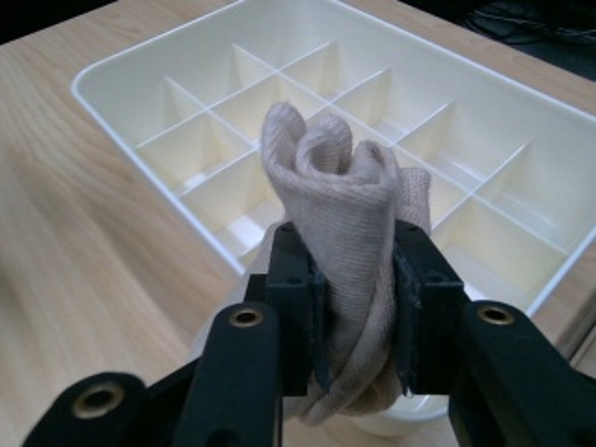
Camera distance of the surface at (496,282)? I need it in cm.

24.0cm

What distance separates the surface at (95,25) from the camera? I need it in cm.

46.7cm

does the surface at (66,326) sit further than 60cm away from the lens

no

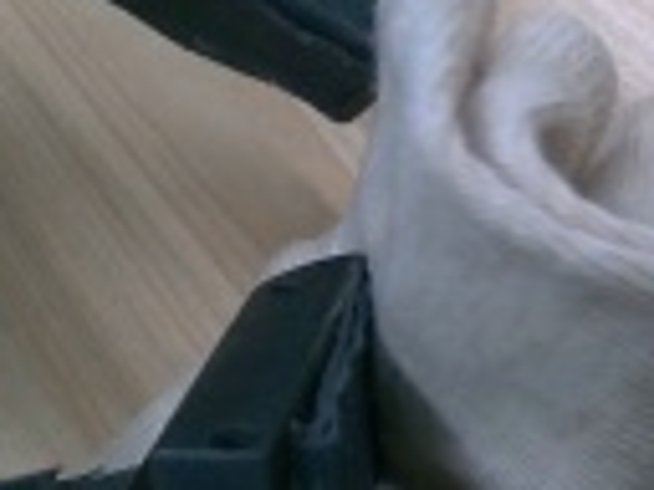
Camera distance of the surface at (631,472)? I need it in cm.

7.4cm

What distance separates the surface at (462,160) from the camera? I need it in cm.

7.9cm

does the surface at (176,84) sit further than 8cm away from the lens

yes

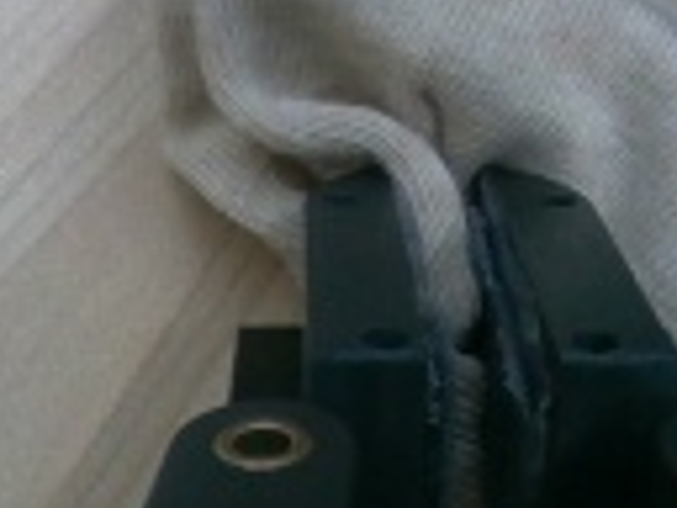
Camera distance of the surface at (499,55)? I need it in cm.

9.6cm

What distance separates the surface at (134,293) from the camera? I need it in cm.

11.1cm

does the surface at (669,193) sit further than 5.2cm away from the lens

yes

